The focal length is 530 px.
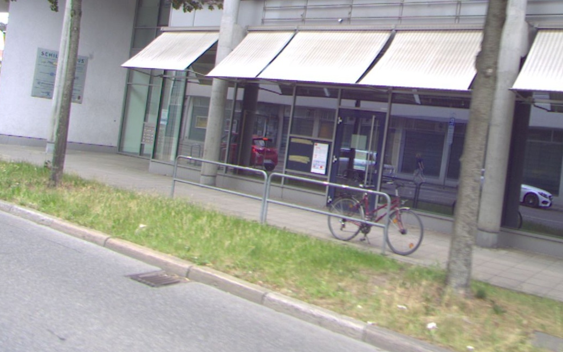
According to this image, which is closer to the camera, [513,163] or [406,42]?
[513,163]

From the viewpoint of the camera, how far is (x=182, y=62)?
14.3 meters

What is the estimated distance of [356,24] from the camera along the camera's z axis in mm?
12039

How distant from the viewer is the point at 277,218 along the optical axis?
10.5 m

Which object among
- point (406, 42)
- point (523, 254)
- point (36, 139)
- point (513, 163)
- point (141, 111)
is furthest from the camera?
point (141, 111)

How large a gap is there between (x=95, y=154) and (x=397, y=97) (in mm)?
12670

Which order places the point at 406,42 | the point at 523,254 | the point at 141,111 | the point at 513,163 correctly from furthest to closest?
the point at 141,111 → the point at 406,42 → the point at 513,163 → the point at 523,254

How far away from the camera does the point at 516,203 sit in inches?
404

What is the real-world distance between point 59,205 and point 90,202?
1.59ft

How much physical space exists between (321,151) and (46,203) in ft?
19.7

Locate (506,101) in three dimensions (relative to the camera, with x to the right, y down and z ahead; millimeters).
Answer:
(4031, -1285, 9046)

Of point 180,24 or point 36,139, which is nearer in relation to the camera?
point 180,24

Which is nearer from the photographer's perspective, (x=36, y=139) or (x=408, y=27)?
(x=408, y=27)

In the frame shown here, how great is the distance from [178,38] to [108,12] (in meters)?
7.59

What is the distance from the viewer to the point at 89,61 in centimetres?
2174

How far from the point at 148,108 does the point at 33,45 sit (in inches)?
174

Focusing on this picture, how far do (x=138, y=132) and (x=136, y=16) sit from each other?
4438mm

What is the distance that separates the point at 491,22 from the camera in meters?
5.18

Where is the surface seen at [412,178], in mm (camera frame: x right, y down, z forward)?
(4120, 84, 16415)

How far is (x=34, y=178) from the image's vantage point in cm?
1093

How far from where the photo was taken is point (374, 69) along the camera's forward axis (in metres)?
12.6

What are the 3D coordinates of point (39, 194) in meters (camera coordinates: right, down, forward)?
(-3.75, 0.26, 9.27)

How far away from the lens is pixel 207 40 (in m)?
14.7
